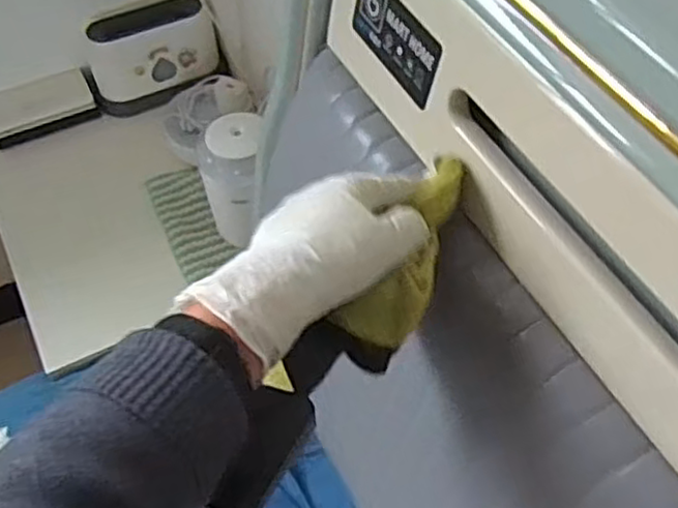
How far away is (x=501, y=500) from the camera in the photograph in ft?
1.502

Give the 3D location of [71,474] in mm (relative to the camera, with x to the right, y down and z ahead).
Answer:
(-98, 81, 264)

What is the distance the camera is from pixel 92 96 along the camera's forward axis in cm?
109.9

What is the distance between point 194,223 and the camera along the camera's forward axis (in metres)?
0.994

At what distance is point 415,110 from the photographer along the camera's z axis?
485 millimetres

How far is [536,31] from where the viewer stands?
0.364m

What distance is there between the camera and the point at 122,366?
0.302 metres

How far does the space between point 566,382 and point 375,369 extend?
114 millimetres

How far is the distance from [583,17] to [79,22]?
0.910 metres

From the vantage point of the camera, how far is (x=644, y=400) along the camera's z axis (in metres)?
0.373

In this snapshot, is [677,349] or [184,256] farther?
[184,256]

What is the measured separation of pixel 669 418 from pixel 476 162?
0.184 m

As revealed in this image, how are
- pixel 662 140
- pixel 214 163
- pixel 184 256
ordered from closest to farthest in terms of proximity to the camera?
pixel 662 140 < pixel 214 163 < pixel 184 256

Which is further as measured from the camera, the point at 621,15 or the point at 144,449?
the point at 621,15

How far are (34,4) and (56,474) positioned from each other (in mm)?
950

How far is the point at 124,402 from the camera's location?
0.940ft

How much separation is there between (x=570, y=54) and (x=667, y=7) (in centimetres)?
4.7

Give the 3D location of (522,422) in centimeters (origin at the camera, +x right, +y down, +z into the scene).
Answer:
(11.2, 10.3, 42.8)

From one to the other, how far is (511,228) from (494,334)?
6.8cm

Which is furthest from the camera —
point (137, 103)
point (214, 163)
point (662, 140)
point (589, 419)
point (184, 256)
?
point (137, 103)

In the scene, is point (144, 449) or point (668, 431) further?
point (668, 431)

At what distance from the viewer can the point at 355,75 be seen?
0.539 metres

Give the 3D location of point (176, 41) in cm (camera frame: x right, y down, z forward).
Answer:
(-24.2, -31.8, 108.7)
